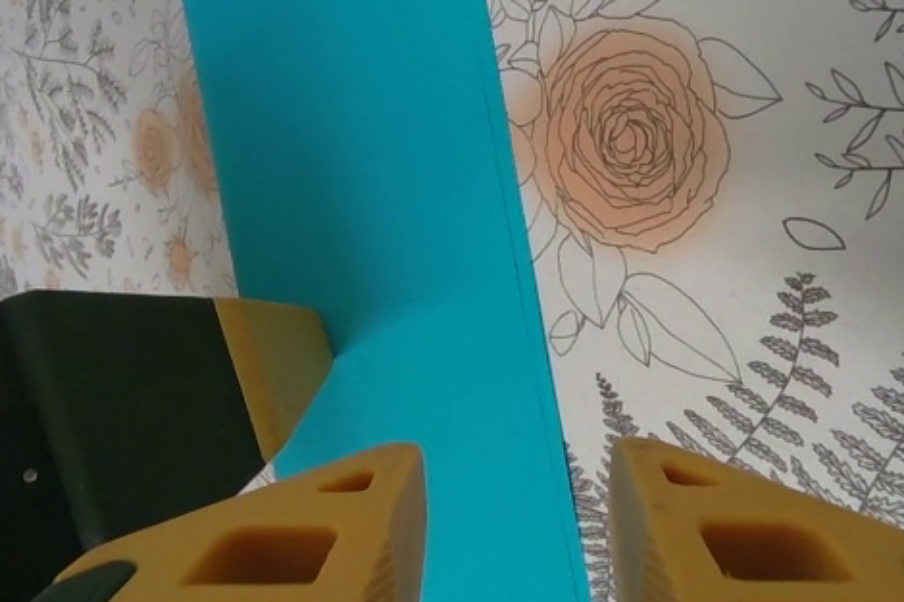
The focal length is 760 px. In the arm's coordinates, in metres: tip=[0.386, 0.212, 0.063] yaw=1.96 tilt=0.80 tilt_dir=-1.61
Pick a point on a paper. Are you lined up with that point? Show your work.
Paper: at (343, 64)
Going straight down, the gripper lands at: (707, 372)
Gap right in the image ≈ -0.092 m
Gap up in the image ≈ 0.052 m
Image right, in the arm's axes = (cos(yaw), sin(yaw)) = (cos(1.96), sin(1.96)) = (-0.379, 0.925)
Image up, in the arm's axes = (-sin(yaw), cos(yaw)) = (-0.925, -0.379)
Move = gap right * image right + gap up * image up = -0.092 * (-0.379, 0.925) + 0.052 * (-0.925, -0.379) = (-0.013, -0.105) m
New position = tip + move = (0.386, 0.212) + (-0.013, -0.105) = (0.373, 0.107) m
Distance to move = sqrt((-0.013)^2 + (-0.105)^2) = 0.106 m
Lined up (within 0.02 m)? 0.106 >= 0.02, so no
